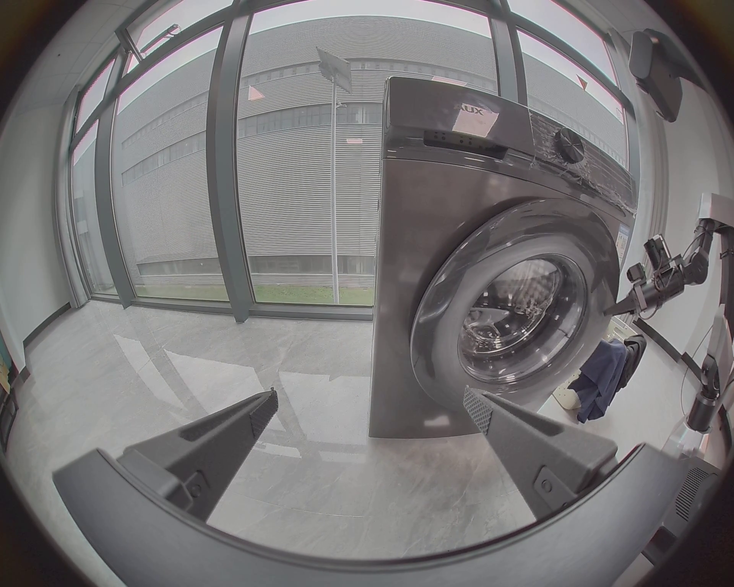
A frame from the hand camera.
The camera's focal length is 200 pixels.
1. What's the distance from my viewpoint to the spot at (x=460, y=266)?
254 millimeters
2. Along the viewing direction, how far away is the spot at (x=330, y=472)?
441 millimeters
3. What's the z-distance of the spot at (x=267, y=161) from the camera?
846 millimeters
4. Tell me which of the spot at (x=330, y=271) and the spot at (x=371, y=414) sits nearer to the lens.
The spot at (x=371, y=414)
